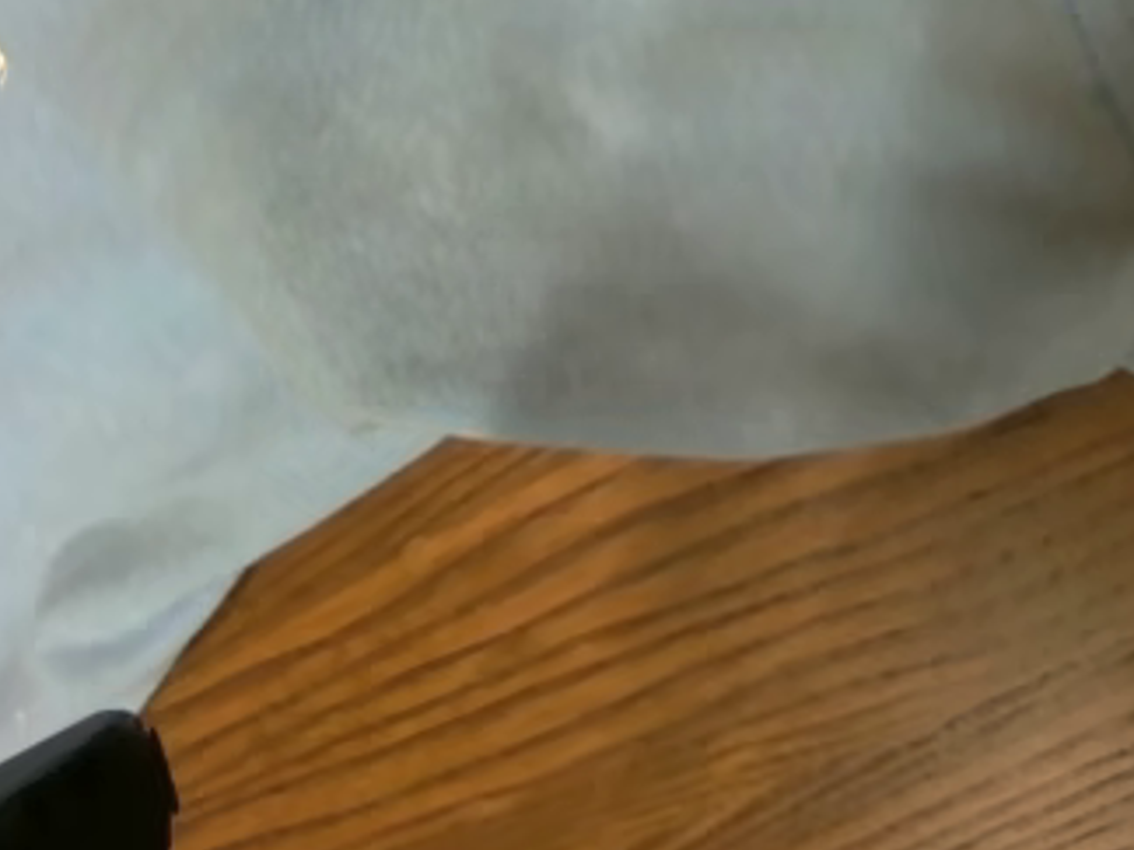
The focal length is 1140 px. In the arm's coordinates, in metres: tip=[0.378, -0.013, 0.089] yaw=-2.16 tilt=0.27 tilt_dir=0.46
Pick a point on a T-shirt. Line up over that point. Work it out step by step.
T-shirt: at (253, 106)
Where the gripper would land: (838, 405)
Error right in the image ~ -0.104 m
Error up in the image ~ 0.045 m
Image right, in the arm's axes = (cos(yaw), sin(yaw)) = (cos(-2.16), sin(-2.16)) = (-0.556, -0.831)
Image up, in the arm's axes = (-sin(yaw), cos(yaw)) = (0.831, -0.556)
Move = error right * image right + error up * image up = -0.104 * (-0.556, -0.831) + 0.045 * (0.831, -0.556) = (0.095, 0.061) m
Goal = tip + move = (0.378, -0.013) + (0.095, 0.061) = (0.473, 0.048) m
Distance to move = sqrt(0.095**2 + 0.061**2) = 0.113 m
Lined up already (within 0.02 m)? 0.113 >= 0.02, so no
